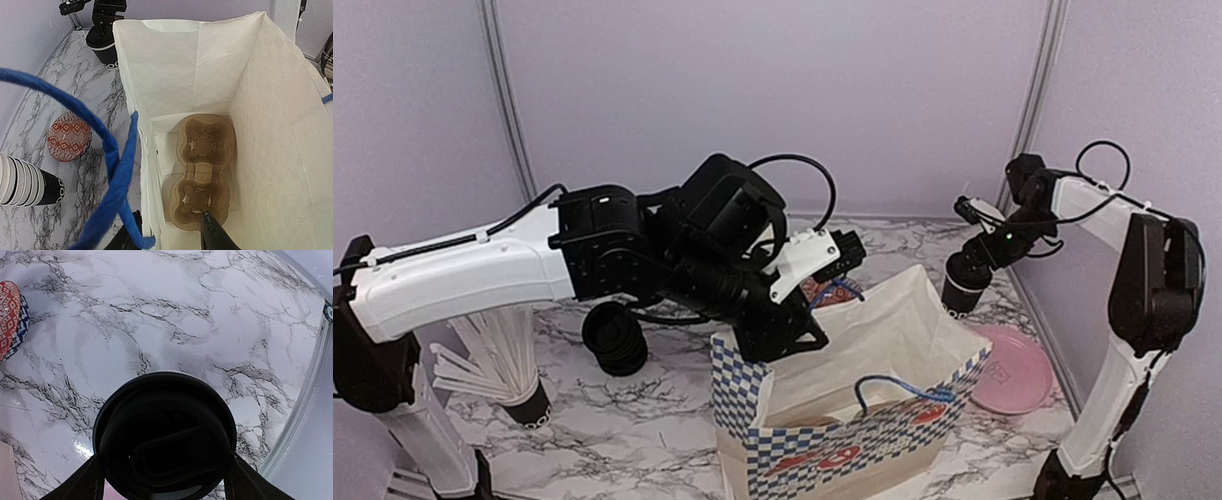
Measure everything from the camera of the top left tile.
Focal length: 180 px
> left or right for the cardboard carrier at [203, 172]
I'd say right.
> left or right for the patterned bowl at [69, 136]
I'd say left.
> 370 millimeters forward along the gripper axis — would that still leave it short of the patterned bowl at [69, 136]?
No
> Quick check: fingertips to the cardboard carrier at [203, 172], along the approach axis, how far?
156 millimeters more.
